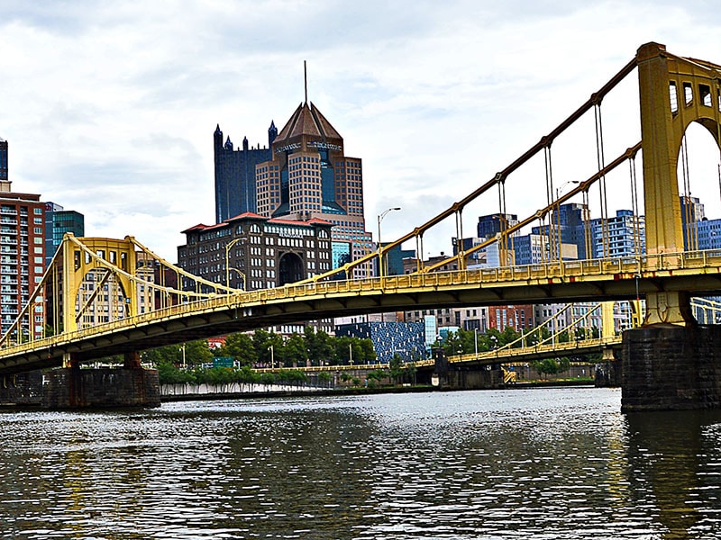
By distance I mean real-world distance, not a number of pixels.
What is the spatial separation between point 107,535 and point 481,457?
824 inches

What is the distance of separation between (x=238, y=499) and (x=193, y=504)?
140cm

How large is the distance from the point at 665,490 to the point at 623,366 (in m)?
38.7

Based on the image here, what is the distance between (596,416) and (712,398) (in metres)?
7.64

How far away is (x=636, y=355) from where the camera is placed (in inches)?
2838

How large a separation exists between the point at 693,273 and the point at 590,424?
10.7 m

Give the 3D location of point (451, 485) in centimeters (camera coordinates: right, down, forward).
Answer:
(282, 672, 3859)

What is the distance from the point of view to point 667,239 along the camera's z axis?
73.7 m

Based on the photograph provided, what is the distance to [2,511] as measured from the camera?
35.1 meters

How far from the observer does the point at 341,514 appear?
107ft

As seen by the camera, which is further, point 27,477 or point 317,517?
point 27,477

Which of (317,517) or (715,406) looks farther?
(715,406)

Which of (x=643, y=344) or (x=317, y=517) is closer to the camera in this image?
(x=317, y=517)

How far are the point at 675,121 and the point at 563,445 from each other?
30.8m

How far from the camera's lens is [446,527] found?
98.7 feet

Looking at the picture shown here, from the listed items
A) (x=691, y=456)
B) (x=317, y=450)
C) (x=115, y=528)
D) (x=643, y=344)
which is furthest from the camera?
(x=643, y=344)

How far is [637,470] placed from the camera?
41.2 m

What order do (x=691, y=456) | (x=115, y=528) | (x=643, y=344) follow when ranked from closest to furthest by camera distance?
(x=115, y=528)
(x=691, y=456)
(x=643, y=344)

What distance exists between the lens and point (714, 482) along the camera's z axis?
37.1 metres

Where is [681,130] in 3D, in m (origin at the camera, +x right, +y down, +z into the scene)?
(19.74, -8.61, 76.25)

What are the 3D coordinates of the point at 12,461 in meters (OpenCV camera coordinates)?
(-14.98, 8.24, 53.11)

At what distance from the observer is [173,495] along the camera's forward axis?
38.1 meters

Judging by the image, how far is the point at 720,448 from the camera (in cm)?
4785
